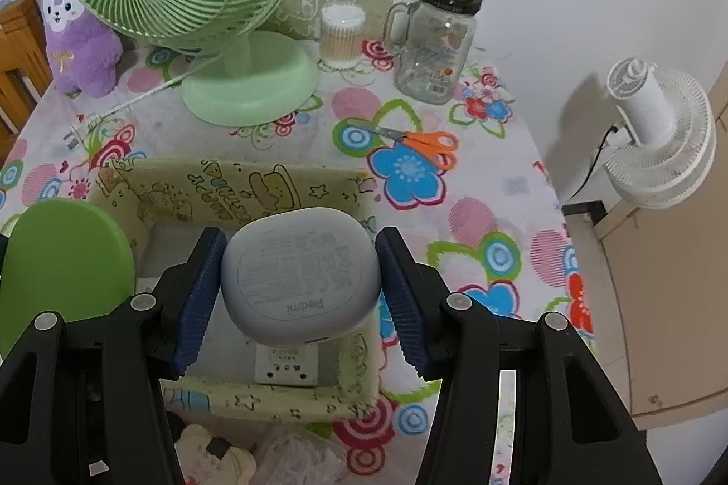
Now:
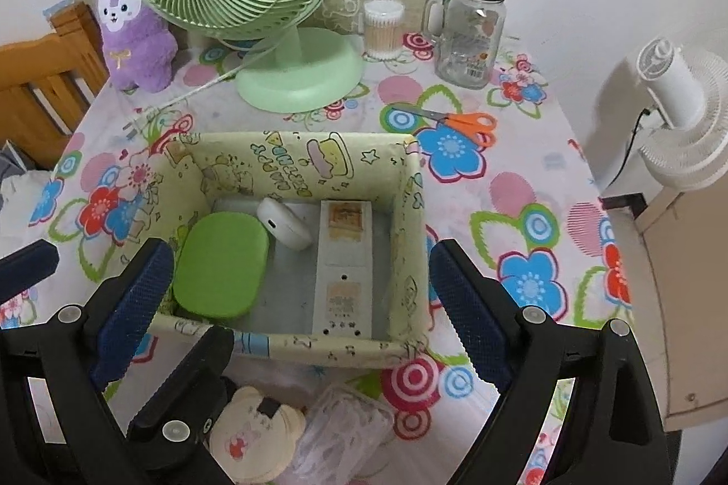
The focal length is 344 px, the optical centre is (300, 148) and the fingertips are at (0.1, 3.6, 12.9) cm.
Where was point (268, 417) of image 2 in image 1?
[218, 458]
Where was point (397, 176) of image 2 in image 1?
[348, 211]
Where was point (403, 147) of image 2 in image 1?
[356, 183]
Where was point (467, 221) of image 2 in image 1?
[423, 252]
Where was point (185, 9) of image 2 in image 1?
[123, 15]
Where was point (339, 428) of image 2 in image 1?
[291, 467]
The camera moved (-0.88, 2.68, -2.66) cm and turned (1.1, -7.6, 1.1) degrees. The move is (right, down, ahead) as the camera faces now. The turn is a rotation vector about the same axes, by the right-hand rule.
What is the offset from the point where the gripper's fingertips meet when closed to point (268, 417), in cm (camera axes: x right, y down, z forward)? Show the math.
Match in image 1: (218, 458)
Lens distortion: too large to triangulate
Depth ≈ 18.8 cm
Right of the camera ≈ -2.2 cm
Down from the camera ≈ 19.1 cm
From the fingertips = (right, down, depth) - fingertips = (-2.2, 19.1, 18.8) - (0.1, 3.6, 12.9) = (-2.3, 15.5, 5.9) cm
If I closed now, would that point be between the fingertips? no
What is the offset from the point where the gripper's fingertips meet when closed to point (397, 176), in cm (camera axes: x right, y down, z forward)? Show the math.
Match in image 1: (348, 211)
Lens distortion: small
Corrected for the turn = (348, 211) rotated by (-1.1, 7.6, -1.1) degrees = (397, 218)
Disparity in y = 218 - 176 = 42 px
Pixels from centre = 218 - 148 = 70 px
Depth = (focal length * move down - pixels from centre * move ahead) / disparity = (344 * 2.68 - 70 * (-2.66)) / 42 = (921.92 - (-186.2)) / 42 = 1108.12 / 42 = 26.4 cm
Right of the camera ≈ 7.6 cm
Down from the camera ≈ 2.2 cm
From the fingertips = (right, down, depth) - fingertips = (7.6, 2.2, 26.4) - (0.1, 3.6, 12.9) = (7.5, -1.4, 13.5) cm
If I closed now, would that point be between the fingertips? no
